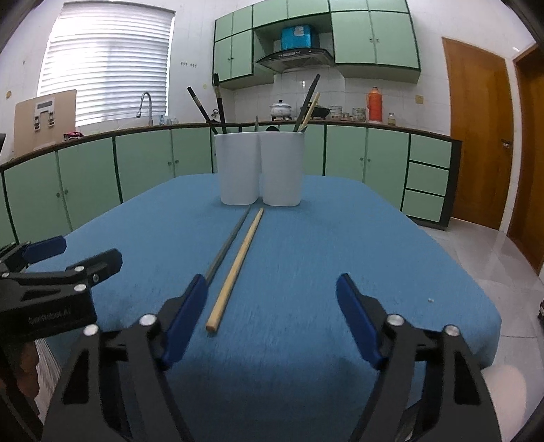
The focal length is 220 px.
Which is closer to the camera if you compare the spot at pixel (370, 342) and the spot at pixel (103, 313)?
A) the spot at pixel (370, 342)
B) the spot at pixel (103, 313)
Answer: A)
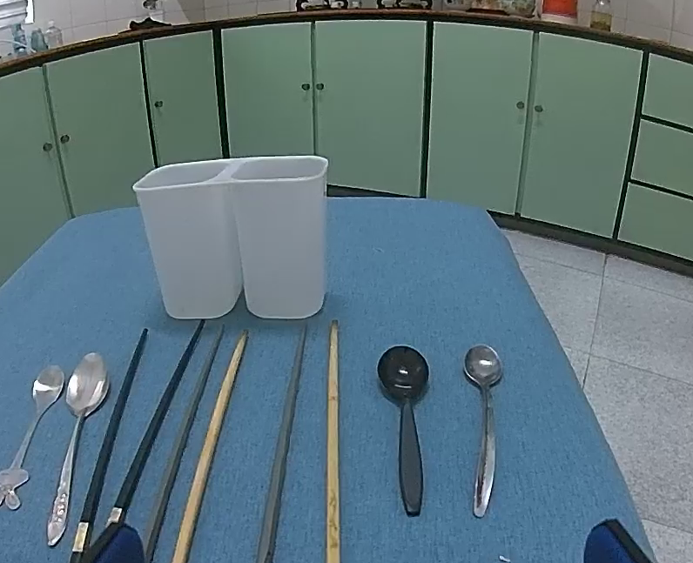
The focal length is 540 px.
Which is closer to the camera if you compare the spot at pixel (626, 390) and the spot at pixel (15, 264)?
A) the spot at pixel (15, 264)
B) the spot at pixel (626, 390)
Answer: B)
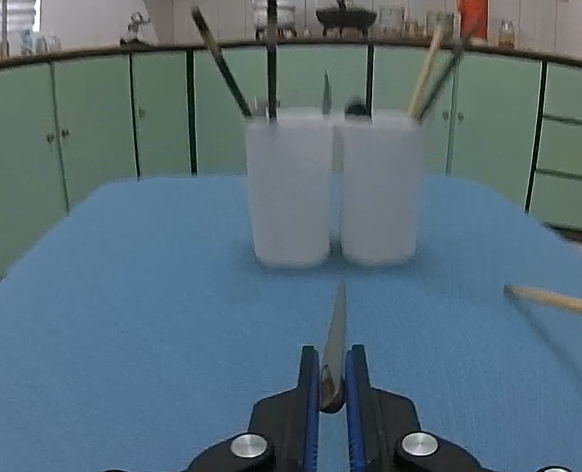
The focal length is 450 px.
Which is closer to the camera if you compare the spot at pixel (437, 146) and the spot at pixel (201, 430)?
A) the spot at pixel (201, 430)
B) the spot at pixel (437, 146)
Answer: A)
